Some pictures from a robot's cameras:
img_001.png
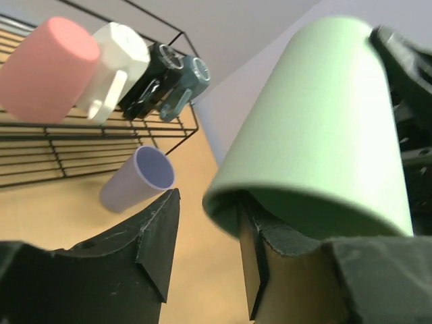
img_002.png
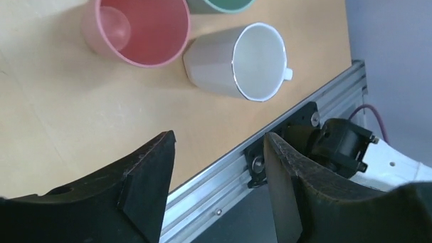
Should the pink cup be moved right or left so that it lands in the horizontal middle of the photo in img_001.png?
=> right
